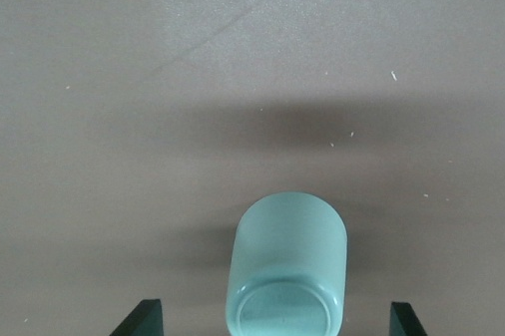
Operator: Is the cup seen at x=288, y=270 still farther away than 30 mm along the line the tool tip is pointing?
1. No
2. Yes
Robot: 1
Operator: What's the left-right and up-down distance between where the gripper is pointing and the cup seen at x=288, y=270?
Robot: right: 3 mm / up: 13 mm
